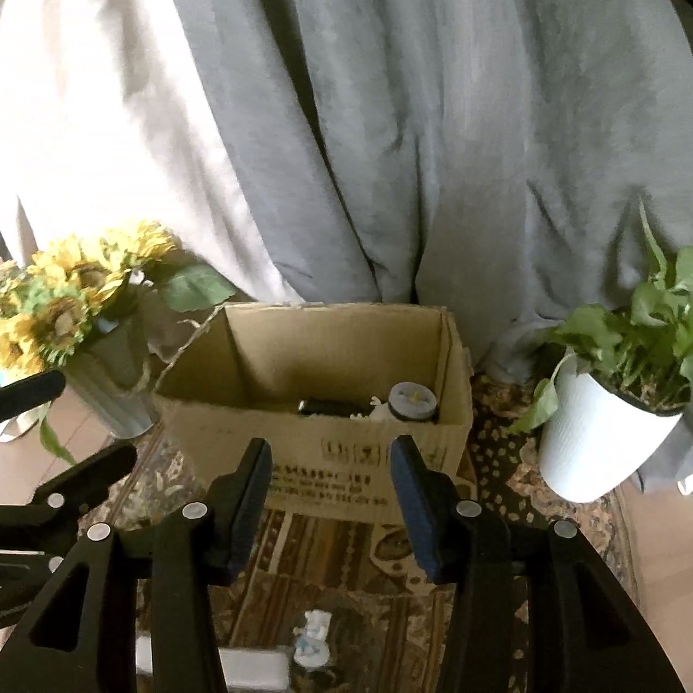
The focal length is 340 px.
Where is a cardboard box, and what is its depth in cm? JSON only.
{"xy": [237, 383], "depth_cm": 37.5}
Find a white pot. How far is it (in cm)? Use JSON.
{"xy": [598, 437], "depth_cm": 20.3}
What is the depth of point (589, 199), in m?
0.22
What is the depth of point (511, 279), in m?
0.28
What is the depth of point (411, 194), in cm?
29.2
